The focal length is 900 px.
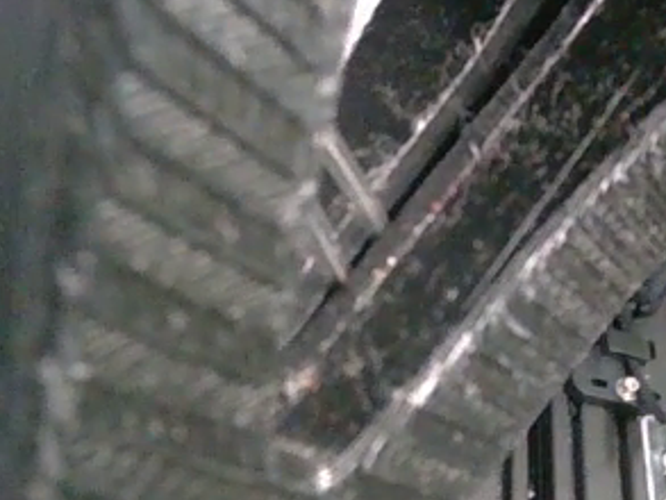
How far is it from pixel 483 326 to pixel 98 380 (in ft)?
0.063

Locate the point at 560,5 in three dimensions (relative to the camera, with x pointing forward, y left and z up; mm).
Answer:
(59, -15, 16)

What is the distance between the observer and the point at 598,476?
0.475 meters

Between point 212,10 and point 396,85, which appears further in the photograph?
point 396,85

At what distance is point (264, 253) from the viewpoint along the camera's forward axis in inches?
1.21

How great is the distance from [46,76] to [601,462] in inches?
19.61

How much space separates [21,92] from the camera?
2.6 cm

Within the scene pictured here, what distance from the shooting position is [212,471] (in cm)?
3.2

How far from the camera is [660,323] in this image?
0.546 meters

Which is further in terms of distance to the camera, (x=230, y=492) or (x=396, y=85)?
(x=396, y=85)

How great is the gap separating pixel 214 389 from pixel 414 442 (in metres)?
0.013

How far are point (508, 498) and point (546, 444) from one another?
0.042 m

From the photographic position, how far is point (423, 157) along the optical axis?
2.05 inches

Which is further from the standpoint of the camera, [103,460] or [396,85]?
[396,85]

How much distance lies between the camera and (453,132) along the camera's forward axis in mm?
53

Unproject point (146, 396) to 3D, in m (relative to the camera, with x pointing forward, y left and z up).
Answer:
(0.029, 0.006, -0.005)

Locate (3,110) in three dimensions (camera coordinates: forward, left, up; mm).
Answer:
(26, 9, 4)

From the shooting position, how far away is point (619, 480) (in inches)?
18.76

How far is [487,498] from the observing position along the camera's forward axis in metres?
0.461
